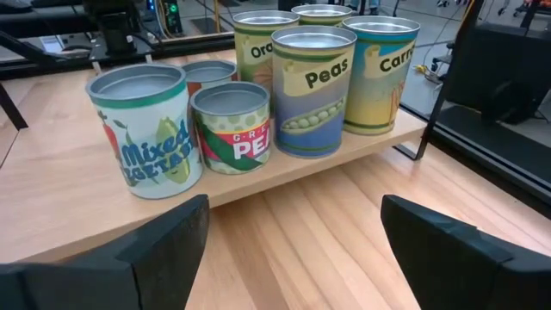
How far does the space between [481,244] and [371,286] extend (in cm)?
15.7

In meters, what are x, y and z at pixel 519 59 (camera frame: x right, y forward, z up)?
(1.422, 1.593, 0.556)

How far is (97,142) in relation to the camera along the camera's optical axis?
11.13 inches

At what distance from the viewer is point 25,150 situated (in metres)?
0.273

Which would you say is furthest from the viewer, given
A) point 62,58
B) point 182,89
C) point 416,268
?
point 62,58

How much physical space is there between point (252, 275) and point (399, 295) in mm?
106

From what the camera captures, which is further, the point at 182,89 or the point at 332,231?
the point at 332,231

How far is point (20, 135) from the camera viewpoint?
29.4 centimetres

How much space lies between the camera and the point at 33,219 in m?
0.202

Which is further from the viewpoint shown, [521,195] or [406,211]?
[521,195]

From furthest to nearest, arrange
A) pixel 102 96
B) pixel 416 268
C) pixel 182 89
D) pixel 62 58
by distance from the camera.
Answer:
pixel 62 58 > pixel 182 89 > pixel 102 96 > pixel 416 268

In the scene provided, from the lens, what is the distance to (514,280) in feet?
0.182

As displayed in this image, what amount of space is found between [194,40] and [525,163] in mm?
692

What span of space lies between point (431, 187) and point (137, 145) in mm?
274

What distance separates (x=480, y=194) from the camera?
0.275 metres

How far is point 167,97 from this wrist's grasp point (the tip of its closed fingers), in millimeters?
120

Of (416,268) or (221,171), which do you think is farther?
(221,171)

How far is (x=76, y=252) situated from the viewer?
0.632ft

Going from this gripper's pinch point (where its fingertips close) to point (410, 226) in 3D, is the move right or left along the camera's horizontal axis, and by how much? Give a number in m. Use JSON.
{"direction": "right", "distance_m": 0.033}

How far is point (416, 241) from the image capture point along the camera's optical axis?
86 mm

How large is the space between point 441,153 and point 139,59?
615 millimetres

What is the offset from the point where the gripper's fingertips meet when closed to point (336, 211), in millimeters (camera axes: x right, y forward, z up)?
(49, 151, -32)

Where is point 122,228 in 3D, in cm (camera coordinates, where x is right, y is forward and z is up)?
(-10.7, 19.9, -5.2)

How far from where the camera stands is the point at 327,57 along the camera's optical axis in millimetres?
202

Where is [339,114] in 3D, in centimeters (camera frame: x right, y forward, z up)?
(5.8, 24.3, 3.7)

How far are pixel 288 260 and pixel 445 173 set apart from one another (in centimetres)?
20.3

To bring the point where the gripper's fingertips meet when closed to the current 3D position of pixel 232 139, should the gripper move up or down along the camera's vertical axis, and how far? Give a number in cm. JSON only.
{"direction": "up", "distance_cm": 3.2}
